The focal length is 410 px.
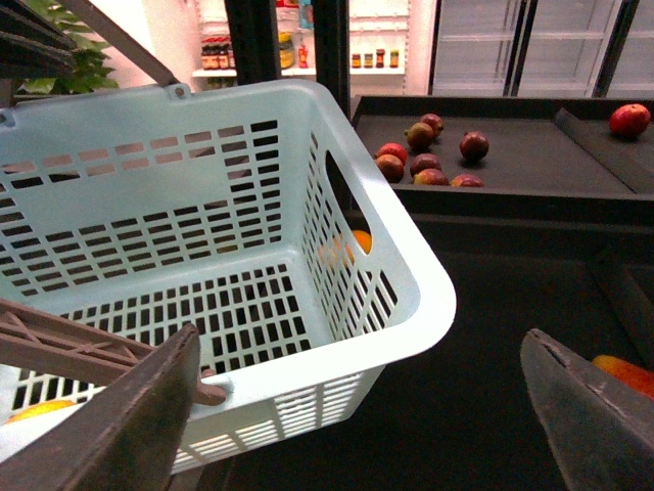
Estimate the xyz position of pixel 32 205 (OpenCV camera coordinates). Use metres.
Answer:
(-0.261, -0.040, 0.357)

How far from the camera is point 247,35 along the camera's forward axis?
704mm

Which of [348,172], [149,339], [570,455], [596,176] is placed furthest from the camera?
[596,176]

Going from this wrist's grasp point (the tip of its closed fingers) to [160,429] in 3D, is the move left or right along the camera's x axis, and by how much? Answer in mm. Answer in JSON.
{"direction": "left", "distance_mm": 41}

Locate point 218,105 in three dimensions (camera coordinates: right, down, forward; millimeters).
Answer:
(-96, -127, 356)

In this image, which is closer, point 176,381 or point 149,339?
point 176,381

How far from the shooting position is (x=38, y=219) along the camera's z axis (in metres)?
0.366

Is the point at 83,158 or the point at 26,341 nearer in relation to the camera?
the point at 26,341

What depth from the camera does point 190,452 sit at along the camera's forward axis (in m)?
0.268

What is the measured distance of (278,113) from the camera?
0.374 meters

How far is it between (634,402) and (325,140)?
0.290 metres

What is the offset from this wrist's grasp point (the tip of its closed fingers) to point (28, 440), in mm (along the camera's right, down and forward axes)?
(-122, 50, 53)

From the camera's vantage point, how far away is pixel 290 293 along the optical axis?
438 millimetres

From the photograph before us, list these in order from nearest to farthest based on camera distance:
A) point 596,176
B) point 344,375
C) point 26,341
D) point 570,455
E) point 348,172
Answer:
point 570,455 < point 26,341 < point 344,375 < point 348,172 < point 596,176

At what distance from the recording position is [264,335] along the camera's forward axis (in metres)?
0.406

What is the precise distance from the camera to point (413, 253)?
0.734 feet

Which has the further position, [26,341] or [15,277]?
[15,277]

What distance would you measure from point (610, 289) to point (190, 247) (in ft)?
2.260

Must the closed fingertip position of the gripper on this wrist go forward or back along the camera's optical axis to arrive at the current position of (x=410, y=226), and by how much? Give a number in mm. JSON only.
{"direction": "forward", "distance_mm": 141}

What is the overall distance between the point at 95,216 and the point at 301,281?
212 mm

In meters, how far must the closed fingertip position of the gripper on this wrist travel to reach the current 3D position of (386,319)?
0.157

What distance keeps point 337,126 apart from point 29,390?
358 mm

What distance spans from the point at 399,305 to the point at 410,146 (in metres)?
1.030

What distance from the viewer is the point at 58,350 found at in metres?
0.125

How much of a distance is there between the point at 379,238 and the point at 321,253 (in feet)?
0.459

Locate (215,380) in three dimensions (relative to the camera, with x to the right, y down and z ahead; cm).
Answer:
(-4.7, 5.4, 17.0)

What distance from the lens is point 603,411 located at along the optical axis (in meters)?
0.074
